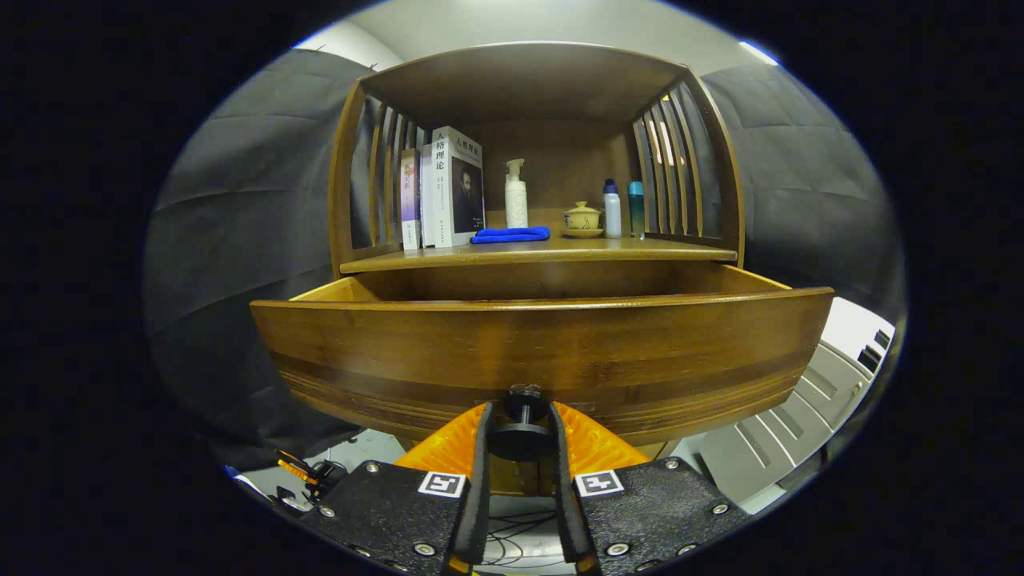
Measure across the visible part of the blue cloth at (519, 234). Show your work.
Actual size ≈ 14.4 cm
Edge pixels: (472, 236), (549, 233)
Size in pixels = √((549 − 472)² + (236 − 233)²) = 77 px
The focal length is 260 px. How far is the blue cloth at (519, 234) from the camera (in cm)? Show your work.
Depth = focal length × actual size / size in pixels = 260 × 14.4 / 77 = 48.6 cm
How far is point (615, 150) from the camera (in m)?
0.534
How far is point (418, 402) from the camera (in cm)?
15.3
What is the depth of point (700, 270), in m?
0.303
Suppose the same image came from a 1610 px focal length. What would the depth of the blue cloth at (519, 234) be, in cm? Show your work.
Depth = focal length × actual size / size in pixels = 1610 × 14.4 / 77 = 301.1 cm
